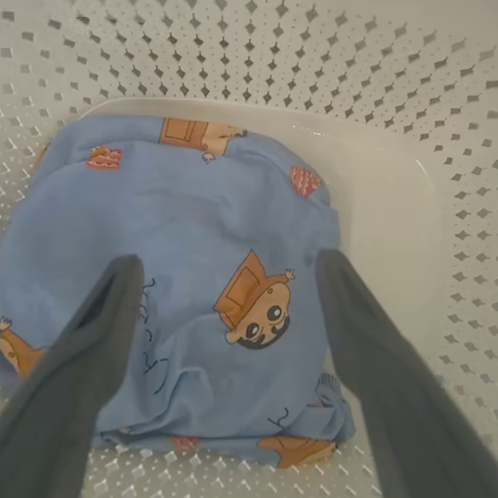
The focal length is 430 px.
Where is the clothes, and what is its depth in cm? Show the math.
Position in the image: (172, 223)
Opposite edges: (156, 450), (199, 120)
Size in pixels = √((199 − 156)² + (450 − 120)²) = 333 px
Physical size ≈ 15.1 cm
Depth = focal length × physical size / size in pixels = 430 × 15.1 / 333 = 19.5 cm
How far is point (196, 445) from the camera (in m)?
0.190
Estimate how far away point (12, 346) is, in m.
0.190
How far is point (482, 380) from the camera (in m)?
0.189
